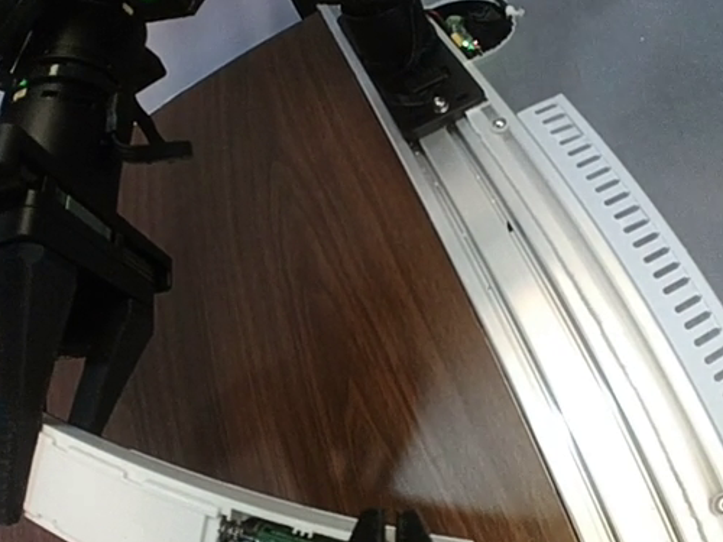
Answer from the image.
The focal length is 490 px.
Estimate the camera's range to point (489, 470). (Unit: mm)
235mm
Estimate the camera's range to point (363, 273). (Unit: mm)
315mm
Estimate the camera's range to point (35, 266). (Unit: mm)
107mm
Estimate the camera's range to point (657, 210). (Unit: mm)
254mm
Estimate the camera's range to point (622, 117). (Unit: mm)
289mm
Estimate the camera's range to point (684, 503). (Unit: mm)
185mm
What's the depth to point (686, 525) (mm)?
180mm
